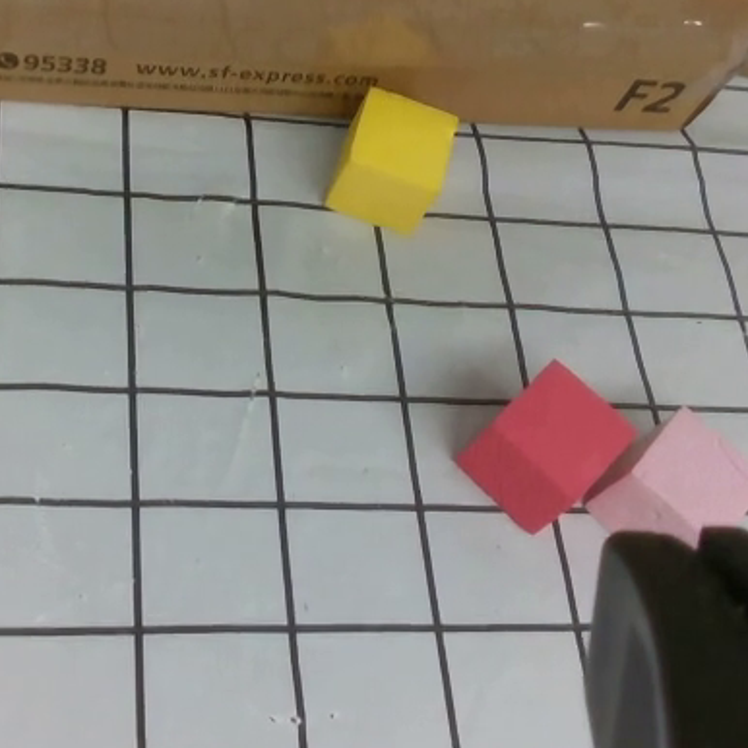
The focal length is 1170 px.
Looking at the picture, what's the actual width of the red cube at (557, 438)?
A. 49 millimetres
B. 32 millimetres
A

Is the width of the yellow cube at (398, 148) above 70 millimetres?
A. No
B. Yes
A

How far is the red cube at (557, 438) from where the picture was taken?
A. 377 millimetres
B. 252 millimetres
A

